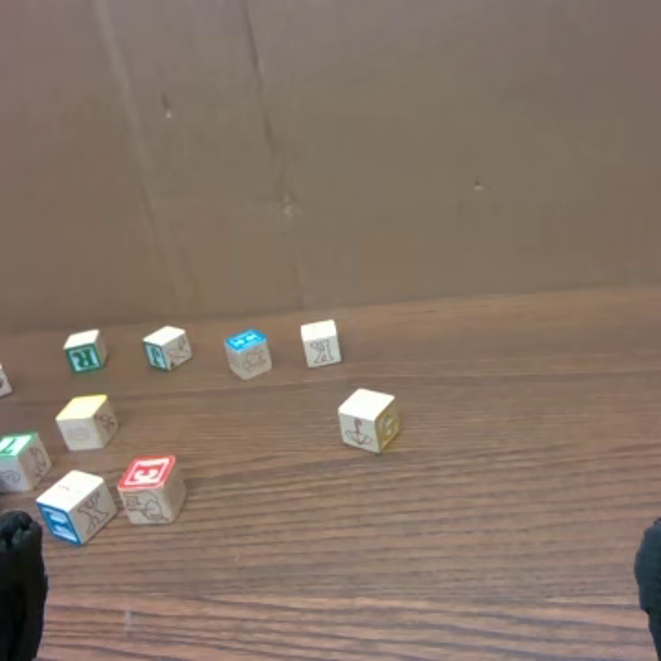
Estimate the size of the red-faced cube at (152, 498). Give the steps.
Real span ≈ 4.0 cm
Edges: (149, 458), (154, 523)
Span in the image = √((154 − 149)² + (523 − 458)²) = 65 px
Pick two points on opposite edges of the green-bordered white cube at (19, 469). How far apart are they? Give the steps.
Real span ≈ 4.3 cm
Edges: (2, 436), (29, 489)
Span in the image = √((29 − 2)² + (489 − 436)²) = 59 px
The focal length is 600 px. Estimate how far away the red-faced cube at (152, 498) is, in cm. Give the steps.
Distance from the camera = focal length × real span / span in the image = 600 × 4.0 / 65 = 36.9 cm
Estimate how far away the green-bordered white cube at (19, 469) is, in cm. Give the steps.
Distance from the camera = focal length × real span / span in the image = 600 × 4.3 / 59 = 43.7 cm
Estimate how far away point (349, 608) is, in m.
0.298
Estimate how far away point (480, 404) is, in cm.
44.2
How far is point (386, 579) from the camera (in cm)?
31.1
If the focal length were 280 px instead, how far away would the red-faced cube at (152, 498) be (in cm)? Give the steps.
Distance from the camera = focal length × real span / span in the image = 280 × 4.0 / 65 = 17.2 cm
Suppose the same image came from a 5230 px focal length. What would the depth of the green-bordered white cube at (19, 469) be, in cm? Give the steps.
Distance from the camera = focal length × real span / span in the image = 5230 × 4.3 / 59 = 381.2 cm
